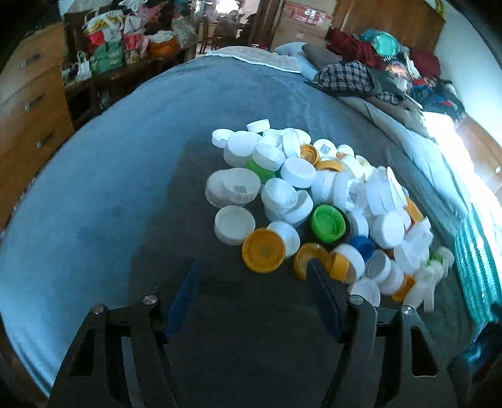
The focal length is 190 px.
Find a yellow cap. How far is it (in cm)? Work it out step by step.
Pixel: (264, 249)
Edge pixels: (247, 267), (279, 235)
Size in the image = √((279 - 247)² + (267 - 235)²) = 45 px
Actual size ≈ 3.0 cm
Distance from the camera = focal length · actual size / size in the image = 190 · 3.0 / 45 = 12.7 cm
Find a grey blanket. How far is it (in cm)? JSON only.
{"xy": [117, 211], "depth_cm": 13.0}
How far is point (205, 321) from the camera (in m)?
0.102
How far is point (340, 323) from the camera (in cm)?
6.4
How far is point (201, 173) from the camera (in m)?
0.176
